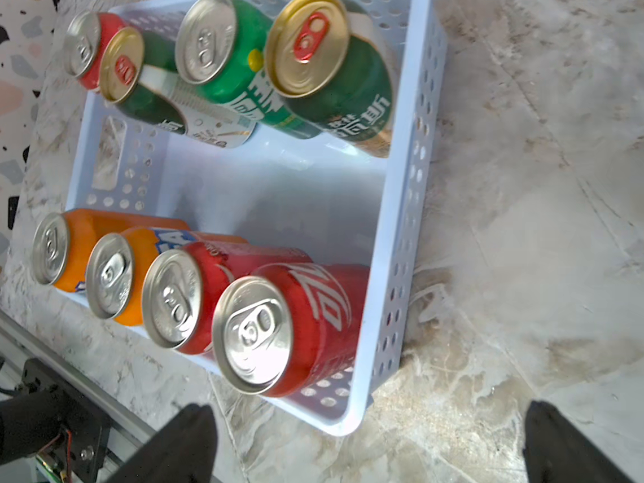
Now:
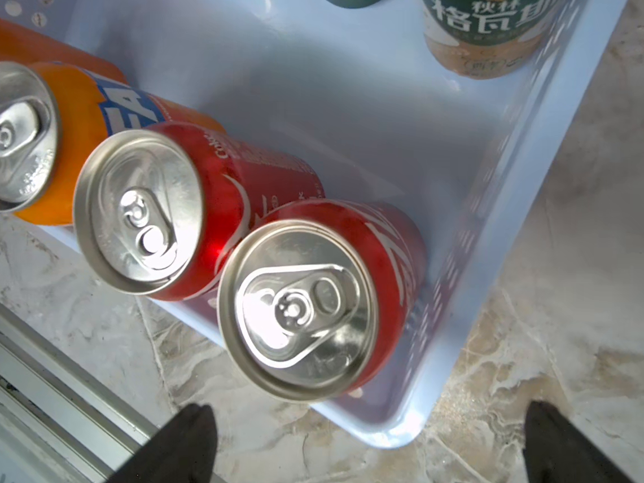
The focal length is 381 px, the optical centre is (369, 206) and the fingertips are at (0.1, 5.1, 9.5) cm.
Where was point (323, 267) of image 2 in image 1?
[262, 302]
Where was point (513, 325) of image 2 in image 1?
[474, 338]
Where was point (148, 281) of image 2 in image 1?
[180, 340]
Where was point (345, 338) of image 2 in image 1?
[279, 344]
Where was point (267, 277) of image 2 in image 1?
[236, 318]
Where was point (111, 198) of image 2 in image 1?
[160, 295]
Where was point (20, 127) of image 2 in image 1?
[116, 268]
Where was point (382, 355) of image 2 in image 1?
[311, 355]
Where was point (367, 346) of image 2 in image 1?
[289, 346]
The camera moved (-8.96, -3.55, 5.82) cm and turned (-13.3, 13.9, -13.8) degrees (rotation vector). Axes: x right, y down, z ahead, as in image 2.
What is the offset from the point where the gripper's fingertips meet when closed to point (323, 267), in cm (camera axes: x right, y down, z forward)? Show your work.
Same point in image 1: (262, 302)
Lens distortion: small
With the camera's turn undone = (262, 302) rotated by (13.3, -13.9, 13.8) degrees = (146, 175)
Shift in x = 146 - 323 = -177 px
Pixels from centre = 146 - 369 = -223 px
Depth = (focal length * move right - pixels from centre * move ahead) / shift = (381 * (-8.96) - (-223) * 5.82) / (-177) = (-3413.76 - (-1297.86)) / (-177) = -2115.9 / (-177) = 12.0 cm
Right of the camera = (x - centre x) * depth / focal length = (323 - 369) * 12.0 / 381 = -1.4 cm
Down from the camera = (y - centre y) * depth / focal length = (267 - 206) * 12.0 / 381 = 1.9 cm
From the fingertips = (right, down, depth) - fingertips = (-1.4, 1.9, 12.0) - (0.1, 5.1, 9.5) = (-1.5, -3.2, 2.5) cm
Would closing now pinch that exact spot? no
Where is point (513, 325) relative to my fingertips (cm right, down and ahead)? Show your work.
Same point in image 1: (474, 338)
Lens distortion: small
With the camera's turn undone = (474, 338) rotated by (13.3, -13.9, 13.8) degrees = (355, 252)
Shift in x = 355 - 513 = -158 px
Pixels from centre = 355 - 369 = -14 px
Depth = (focal length * move right - pixels from centre * move ahead) / shift = (381 * (-8.96) - (-14) * 5.82) / (-158) = (-3413.76 - (-81.48)) / (-158) = -3332.28 / (-158) = 21.1 cm
Right of the camera: about 8.0 cm
Down from the camera: about 6.2 cm
From the fingertips = (right, down, depth) - fingertips = (8.0, 6.2, 21.1) - (0.1, 5.1, 9.5) = (7.9, 1.1, 11.6) cm
Would closing now pinch that exact spot? no
